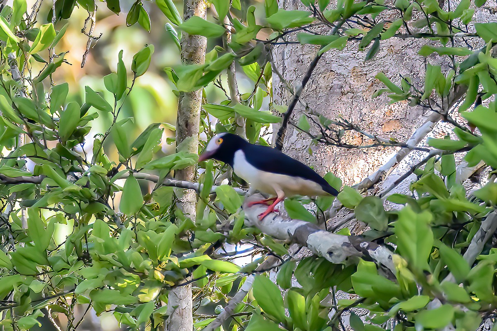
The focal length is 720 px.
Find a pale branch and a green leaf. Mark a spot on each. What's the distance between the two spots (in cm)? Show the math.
Pale branch: pixel (317, 238), depth ≈ 90.6 cm
Green leaf: pixel (414, 237), depth ≈ 71.2 cm
Offset in the image plane ≈ 8.0 cm
Depth offset = 90.6 − 71.2 = 19.4 cm
Total distance = √(offset in the image plane² + depth offset²) = √(8.0² + 19.4²) = 21.0 cm
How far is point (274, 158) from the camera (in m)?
1.263
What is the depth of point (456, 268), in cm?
75.1
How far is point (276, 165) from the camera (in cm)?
126.0
